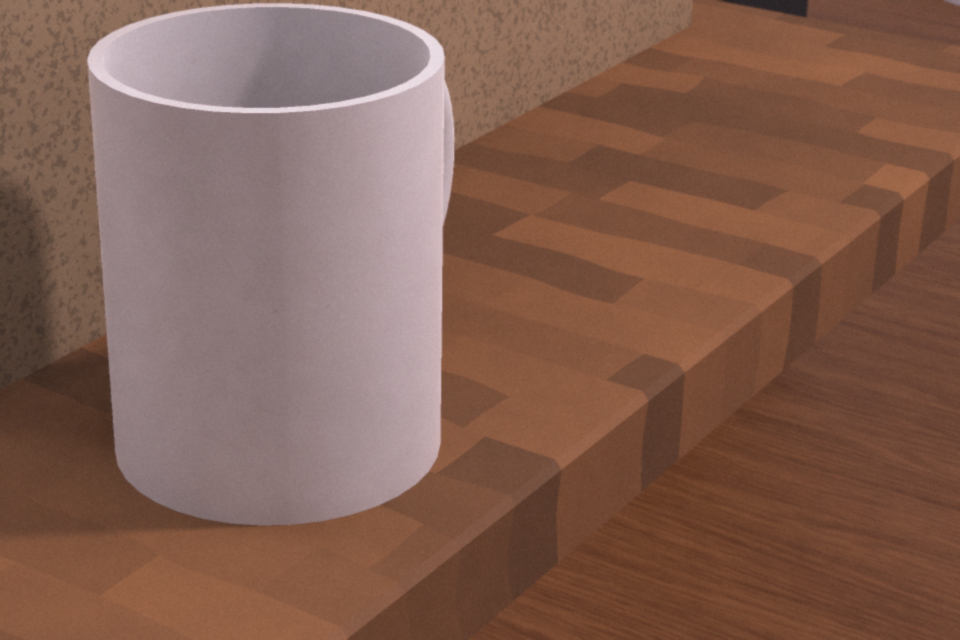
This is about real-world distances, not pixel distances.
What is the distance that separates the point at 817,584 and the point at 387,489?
5.423ft

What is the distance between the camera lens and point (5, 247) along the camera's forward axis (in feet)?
1.56

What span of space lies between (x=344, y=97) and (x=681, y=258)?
0.14 metres

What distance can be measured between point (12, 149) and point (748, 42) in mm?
368

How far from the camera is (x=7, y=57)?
0.46 metres

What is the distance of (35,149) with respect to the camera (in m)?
0.48

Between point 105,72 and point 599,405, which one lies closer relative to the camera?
point 105,72

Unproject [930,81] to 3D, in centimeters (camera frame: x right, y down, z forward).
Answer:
(16.6, -8.8, 72.0)

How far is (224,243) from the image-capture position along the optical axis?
403mm

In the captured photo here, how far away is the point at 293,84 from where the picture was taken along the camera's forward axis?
18.31 inches

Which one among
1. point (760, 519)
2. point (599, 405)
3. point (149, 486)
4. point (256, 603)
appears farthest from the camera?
point (760, 519)

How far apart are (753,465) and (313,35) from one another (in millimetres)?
1847

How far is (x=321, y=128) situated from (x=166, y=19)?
72 mm

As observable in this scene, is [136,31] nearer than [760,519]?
Yes

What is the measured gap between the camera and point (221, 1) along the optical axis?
52.4 cm

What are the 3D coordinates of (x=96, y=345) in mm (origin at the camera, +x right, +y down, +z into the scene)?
(-100, 7, 511)

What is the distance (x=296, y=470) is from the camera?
1.400 ft

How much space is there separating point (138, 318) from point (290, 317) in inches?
1.41

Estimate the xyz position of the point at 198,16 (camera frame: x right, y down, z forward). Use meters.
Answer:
(-0.065, -0.070, 0.452)

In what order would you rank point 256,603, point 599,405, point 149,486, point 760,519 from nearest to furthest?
1. point 256,603
2. point 149,486
3. point 599,405
4. point 760,519

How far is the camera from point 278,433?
0.42 metres

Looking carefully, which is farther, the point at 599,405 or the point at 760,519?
the point at 760,519

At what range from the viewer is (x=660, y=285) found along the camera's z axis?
552mm
